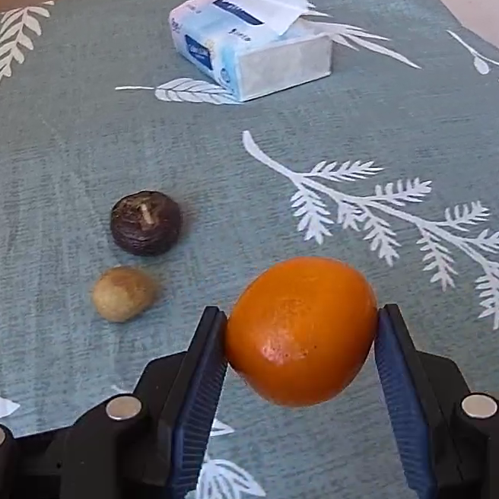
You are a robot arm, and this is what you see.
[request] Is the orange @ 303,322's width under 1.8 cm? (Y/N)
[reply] N.
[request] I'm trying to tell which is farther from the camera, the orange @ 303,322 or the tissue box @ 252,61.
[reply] tissue box
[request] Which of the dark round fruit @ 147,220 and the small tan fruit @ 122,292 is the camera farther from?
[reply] dark round fruit
